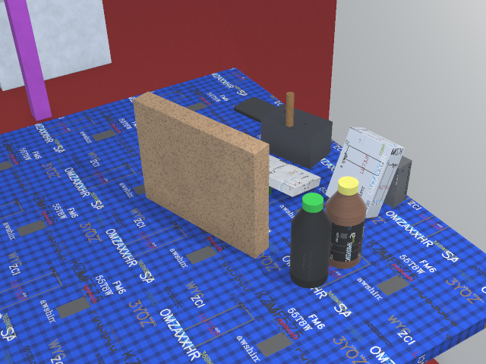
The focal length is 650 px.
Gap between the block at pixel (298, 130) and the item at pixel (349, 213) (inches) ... 8.3
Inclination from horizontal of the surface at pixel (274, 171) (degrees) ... 16
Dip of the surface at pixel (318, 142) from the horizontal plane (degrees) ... 90
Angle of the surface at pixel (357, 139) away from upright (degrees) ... 24
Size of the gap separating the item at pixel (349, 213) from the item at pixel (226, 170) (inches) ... 3.4
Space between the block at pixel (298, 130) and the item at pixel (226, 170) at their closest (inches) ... 8.6
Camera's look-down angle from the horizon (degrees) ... 36
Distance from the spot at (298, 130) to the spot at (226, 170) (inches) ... 11.0
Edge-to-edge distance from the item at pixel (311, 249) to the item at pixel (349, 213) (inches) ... 0.4
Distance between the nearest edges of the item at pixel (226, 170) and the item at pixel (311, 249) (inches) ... 2.2
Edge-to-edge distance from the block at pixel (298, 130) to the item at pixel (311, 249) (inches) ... 10.0
